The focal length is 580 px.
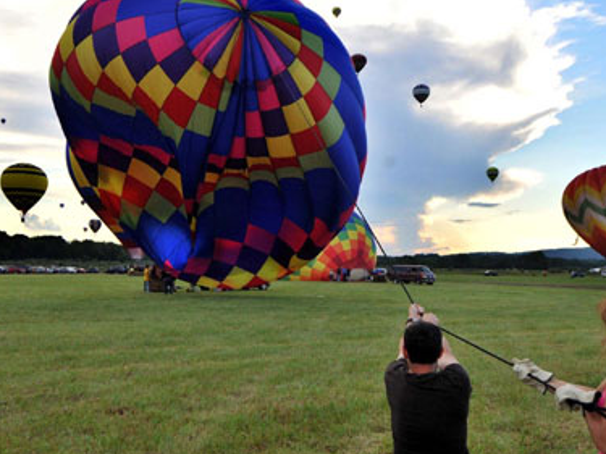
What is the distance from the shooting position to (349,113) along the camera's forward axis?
1446 centimetres

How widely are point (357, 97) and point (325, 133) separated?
1.81m

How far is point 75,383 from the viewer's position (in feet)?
24.3

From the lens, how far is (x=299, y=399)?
6.83 metres

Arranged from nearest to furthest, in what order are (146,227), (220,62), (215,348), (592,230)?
(215,348)
(220,62)
(146,227)
(592,230)

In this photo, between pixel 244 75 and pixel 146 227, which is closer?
pixel 244 75

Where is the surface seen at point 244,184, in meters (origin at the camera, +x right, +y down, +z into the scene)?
(-1.53, -1.10, 14.99)

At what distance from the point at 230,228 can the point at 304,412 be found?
376 inches

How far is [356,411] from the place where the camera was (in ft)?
21.4

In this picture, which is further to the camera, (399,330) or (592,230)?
(592,230)

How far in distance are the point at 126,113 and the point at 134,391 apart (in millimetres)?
8683

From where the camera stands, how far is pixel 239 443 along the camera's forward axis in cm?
537

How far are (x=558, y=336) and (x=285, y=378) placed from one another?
7391mm

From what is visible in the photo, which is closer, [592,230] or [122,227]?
[122,227]

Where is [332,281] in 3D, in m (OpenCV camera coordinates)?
(1.89, 3.66, 39.26)

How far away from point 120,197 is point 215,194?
3.06m

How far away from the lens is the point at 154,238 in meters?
16.3

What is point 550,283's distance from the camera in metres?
45.4

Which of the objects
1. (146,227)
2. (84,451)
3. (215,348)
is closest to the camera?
(84,451)

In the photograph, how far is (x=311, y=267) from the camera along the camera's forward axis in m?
36.9

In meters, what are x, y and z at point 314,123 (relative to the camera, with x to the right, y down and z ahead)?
(0.25, -2.47, 13.78)

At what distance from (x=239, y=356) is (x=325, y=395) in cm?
275

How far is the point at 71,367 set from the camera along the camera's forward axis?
27.6 ft
